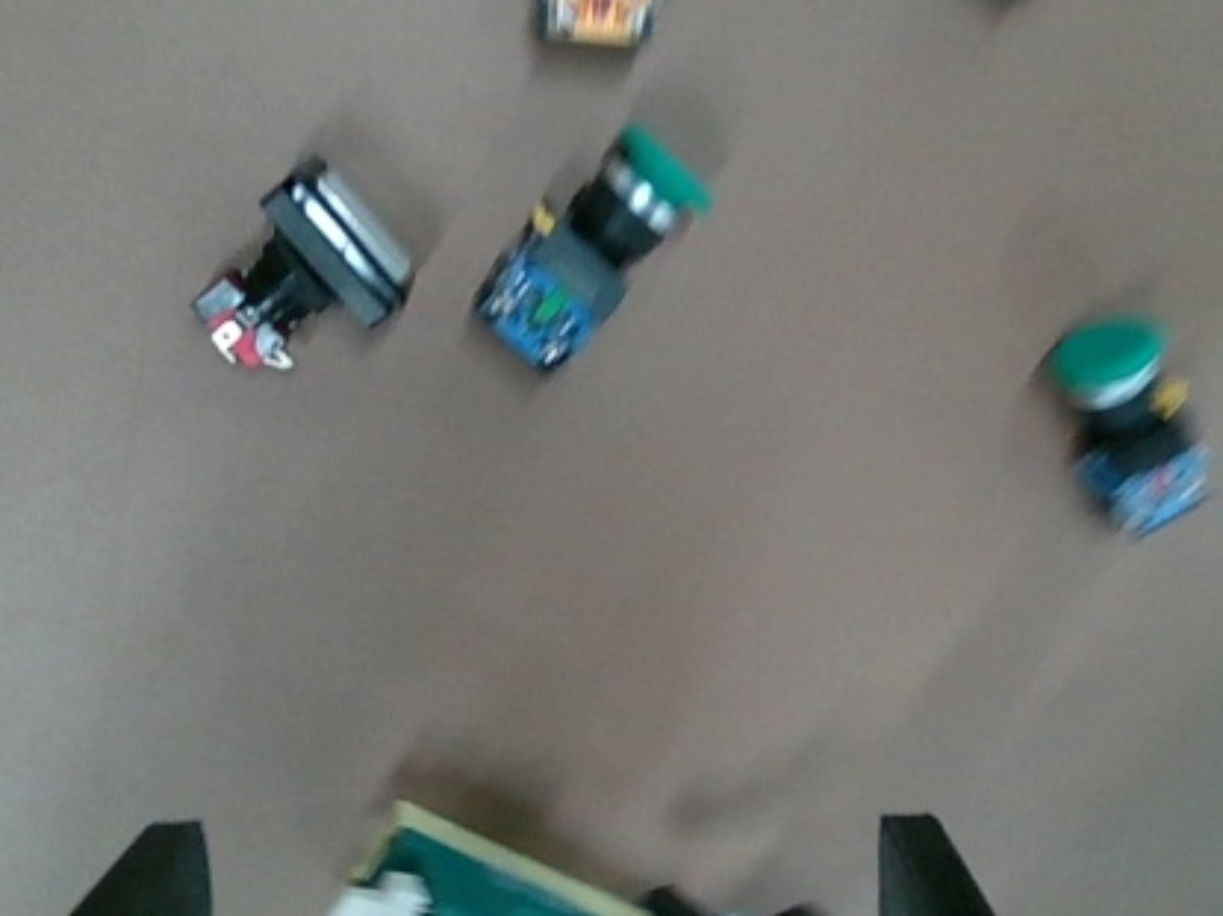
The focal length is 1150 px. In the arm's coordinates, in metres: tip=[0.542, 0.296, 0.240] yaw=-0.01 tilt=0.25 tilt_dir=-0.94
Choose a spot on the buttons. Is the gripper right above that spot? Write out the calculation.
Buttons: pixel (590, 254)
Going straight down, the gripper lands at: (475, 384)
Gap right in the image ≈ 0.037 m
Gap up in the image ≈ 0.047 m
Image right, in the arm's axes = (cos(yaw), sin(yaw)) = (cos(-0.01), sin(-0.01)) = (1.000, -0.010)
Image up, in the arm's axes = (-sin(yaw), cos(yaw)) = (0.010, 1.000)
Move = gap right * image right + gap up * image up = 0.037 * (1.000, -0.010) + 0.047 * (0.010, 1.000) = (0.037, 0.047) m
New position = tip + move = (0.542, 0.296) + (0.037, 0.047) = (0.579, 0.343) m
Distance to move = sqrt(0.037^2 + 0.047^2) = 0.060 m
Lined up (within 0.02 m)? 0.060 >= 0.02, so no
